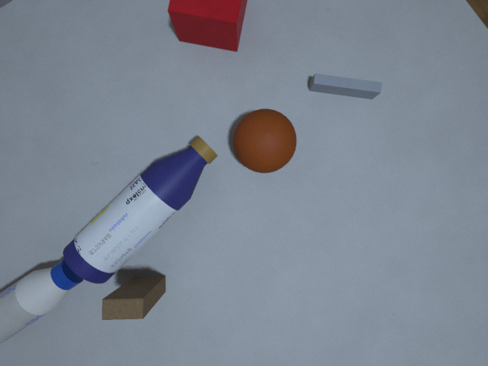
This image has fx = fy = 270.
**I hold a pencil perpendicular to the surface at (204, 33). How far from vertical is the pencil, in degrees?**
approximately 90 degrees

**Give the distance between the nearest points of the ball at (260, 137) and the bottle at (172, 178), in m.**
approximately 0.019 metres

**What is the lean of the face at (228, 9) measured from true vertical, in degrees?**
approximately 90 degrees

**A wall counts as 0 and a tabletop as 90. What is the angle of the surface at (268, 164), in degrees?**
approximately 34 degrees

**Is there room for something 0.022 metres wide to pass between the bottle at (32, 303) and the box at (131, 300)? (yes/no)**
yes

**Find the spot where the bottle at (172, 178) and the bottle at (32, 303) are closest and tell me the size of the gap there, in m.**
approximately 0.015 metres

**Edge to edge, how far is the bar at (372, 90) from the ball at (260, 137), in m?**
approximately 0.057 metres

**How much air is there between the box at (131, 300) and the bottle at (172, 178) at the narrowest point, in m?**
approximately 0.015 metres

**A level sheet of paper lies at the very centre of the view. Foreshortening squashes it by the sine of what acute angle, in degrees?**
approximately 86 degrees

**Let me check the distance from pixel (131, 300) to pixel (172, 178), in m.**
approximately 0.114 metres

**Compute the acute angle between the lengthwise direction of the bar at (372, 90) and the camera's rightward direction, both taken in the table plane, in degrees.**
approximately 8 degrees

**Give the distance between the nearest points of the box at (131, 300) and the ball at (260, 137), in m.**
approximately 0.151 metres

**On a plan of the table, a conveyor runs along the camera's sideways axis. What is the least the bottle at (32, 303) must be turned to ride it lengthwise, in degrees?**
approximately 34 degrees

